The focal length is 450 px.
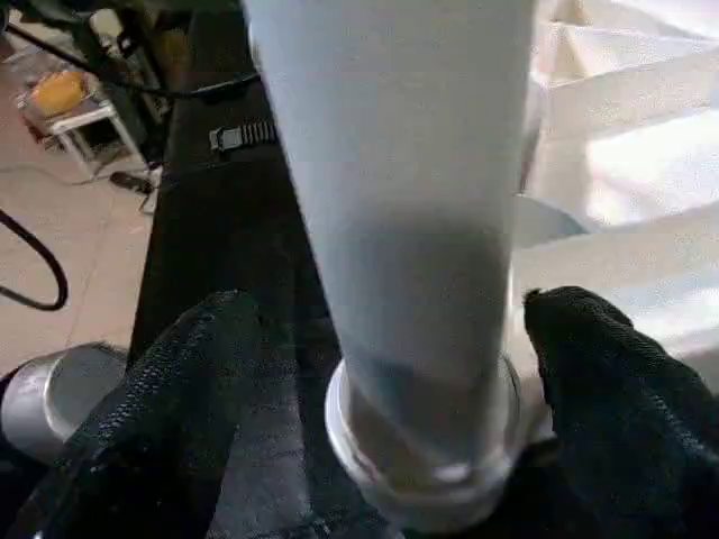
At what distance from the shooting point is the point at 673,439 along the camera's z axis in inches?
2.38

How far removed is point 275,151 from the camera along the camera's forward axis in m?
0.385

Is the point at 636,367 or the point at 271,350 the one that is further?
the point at 271,350

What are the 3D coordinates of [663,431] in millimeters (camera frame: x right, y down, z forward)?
(43, 22, 62)

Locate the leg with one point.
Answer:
[393, 168]

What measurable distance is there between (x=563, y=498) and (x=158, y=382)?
163mm

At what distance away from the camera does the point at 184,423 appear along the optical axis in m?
0.069

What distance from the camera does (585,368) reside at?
0.250ft

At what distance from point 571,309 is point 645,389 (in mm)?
22

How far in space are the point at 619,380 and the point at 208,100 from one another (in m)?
0.488

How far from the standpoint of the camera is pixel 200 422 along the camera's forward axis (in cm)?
7.3

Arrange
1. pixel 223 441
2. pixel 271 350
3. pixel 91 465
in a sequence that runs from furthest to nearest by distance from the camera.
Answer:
pixel 271 350, pixel 223 441, pixel 91 465

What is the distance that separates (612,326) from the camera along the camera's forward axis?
78mm

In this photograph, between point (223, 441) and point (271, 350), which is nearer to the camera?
point (223, 441)

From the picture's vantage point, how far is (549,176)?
270mm

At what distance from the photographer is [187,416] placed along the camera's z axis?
70 mm

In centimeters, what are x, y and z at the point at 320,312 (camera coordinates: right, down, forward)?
(-2.2, 2.2, 25.0)

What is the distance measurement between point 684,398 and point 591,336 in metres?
0.017
